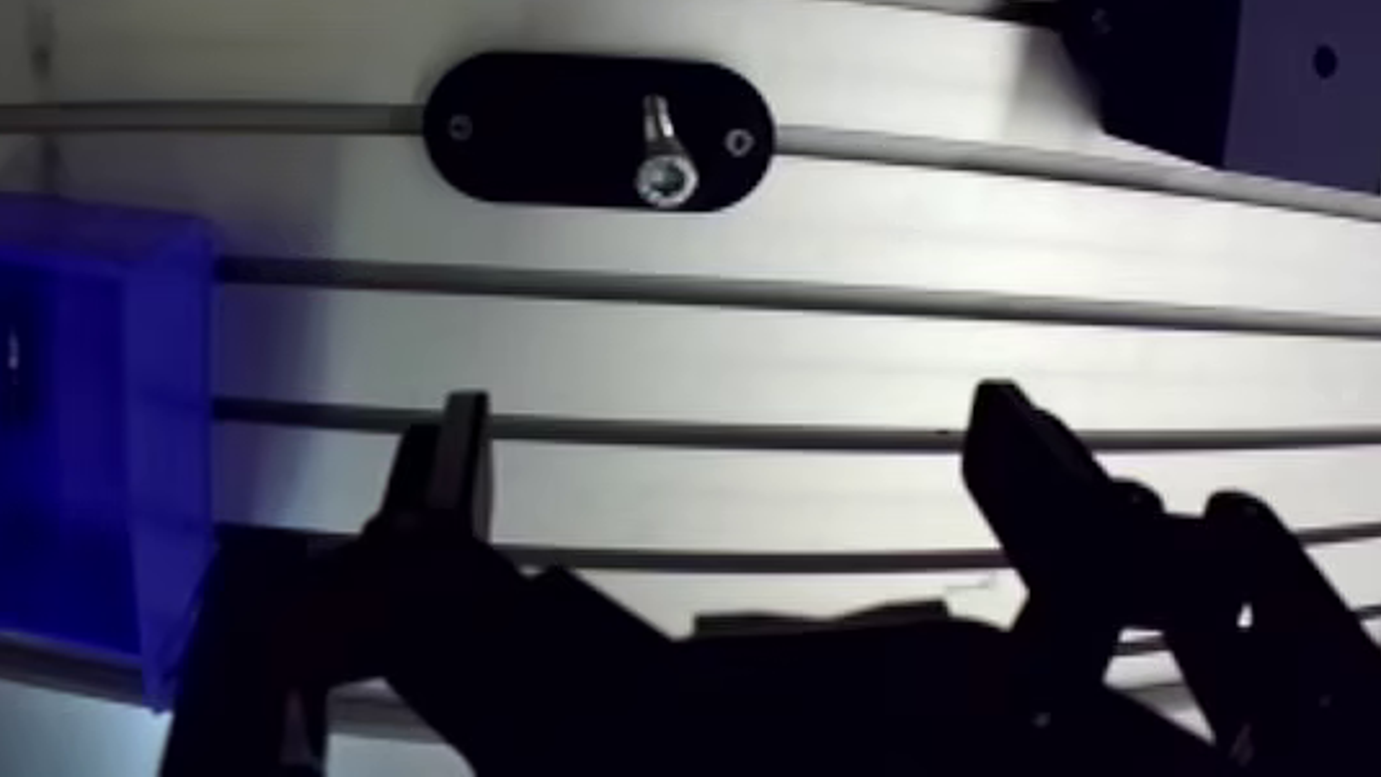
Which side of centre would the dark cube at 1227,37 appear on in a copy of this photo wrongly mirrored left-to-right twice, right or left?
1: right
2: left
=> 1
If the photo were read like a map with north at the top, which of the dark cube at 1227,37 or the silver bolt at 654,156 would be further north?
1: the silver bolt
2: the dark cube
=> 2
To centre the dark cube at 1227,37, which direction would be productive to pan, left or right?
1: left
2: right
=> 2
